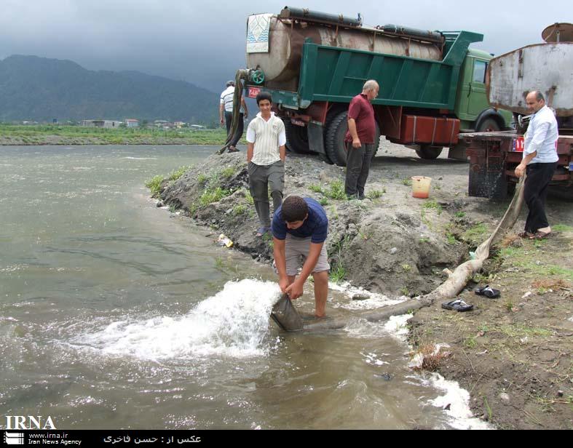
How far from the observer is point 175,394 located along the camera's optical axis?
375 centimetres

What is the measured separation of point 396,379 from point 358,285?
7.42ft

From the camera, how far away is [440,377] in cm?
402

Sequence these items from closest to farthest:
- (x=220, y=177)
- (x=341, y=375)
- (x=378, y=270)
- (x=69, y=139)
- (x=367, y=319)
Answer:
(x=341, y=375), (x=367, y=319), (x=378, y=270), (x=220, y=177), (x=69, y=139)

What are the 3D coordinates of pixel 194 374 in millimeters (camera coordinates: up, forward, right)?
(-1177, 4055, -718)

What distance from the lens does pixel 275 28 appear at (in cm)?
1059

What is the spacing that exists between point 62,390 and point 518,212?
6.14 m

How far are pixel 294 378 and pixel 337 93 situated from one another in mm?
8068

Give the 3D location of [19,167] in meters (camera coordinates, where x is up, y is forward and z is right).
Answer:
(1.92, 17.59, -9.08)

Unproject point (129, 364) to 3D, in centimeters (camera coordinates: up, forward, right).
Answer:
(-113, 414, -125)

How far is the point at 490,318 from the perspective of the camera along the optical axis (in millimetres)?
4762

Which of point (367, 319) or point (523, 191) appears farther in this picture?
point (523, 191)

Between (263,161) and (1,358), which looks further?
(263,161)

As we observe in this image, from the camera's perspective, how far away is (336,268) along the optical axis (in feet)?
21.6

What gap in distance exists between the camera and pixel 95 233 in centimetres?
848

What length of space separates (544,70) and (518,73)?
0.45m

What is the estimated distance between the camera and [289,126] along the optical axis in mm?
12516

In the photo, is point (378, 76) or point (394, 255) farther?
point (378, 76)

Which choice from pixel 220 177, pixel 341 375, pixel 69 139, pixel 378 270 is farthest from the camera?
pixel 69 139

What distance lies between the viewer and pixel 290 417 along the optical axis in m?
3.50

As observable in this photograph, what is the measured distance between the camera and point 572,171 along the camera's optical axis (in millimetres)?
7379

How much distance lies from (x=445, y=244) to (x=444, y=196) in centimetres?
246

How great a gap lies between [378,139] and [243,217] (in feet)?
15.2
